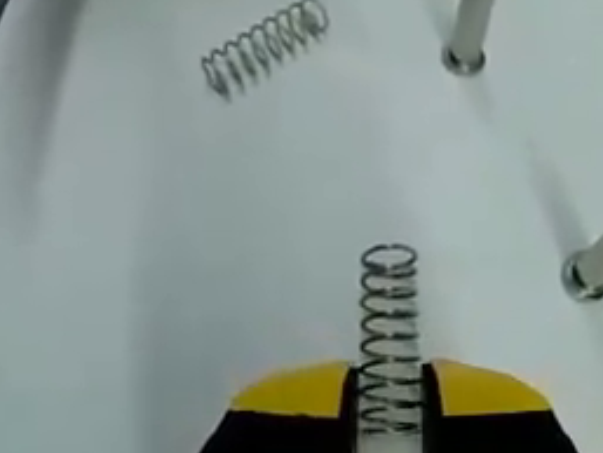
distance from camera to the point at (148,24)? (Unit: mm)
201 mm.
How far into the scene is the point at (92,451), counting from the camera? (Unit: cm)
12.4 cm.
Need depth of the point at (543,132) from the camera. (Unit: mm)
157 mm.
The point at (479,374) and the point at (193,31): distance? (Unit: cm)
17.1 cm.
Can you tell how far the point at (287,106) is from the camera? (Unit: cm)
17.2 cm.
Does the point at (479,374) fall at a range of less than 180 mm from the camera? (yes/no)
Yes.
